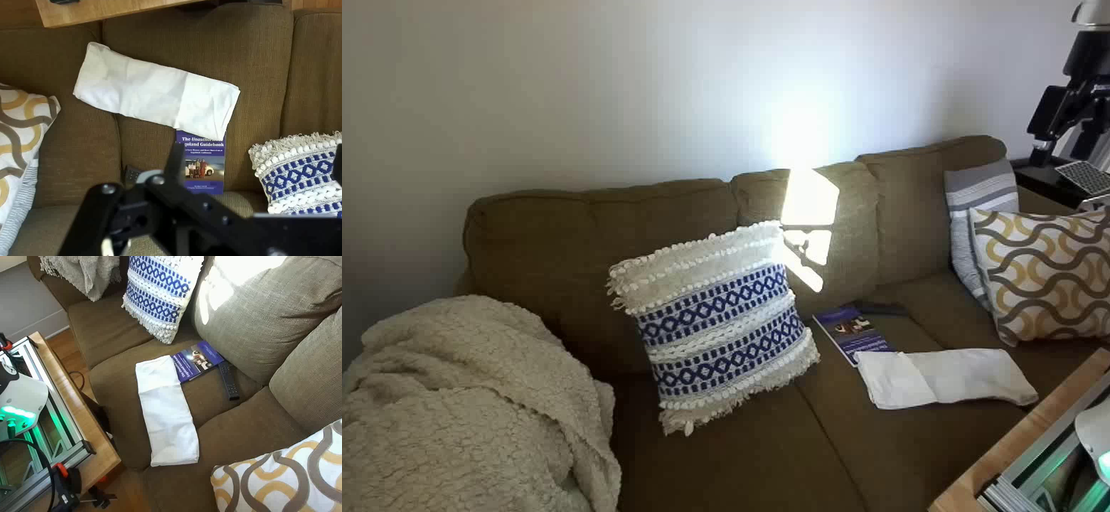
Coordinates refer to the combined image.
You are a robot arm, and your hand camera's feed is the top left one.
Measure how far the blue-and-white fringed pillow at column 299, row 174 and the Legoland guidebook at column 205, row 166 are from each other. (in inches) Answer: Approximately 11.5 inches.
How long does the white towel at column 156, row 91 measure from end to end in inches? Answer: Approximately 17.9 inches.
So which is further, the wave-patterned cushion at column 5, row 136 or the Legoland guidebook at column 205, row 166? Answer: The Legoland guidebook.
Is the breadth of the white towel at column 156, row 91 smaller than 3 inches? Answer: No.
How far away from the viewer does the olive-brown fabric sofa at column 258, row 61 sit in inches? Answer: Approximately 30.9 inches.
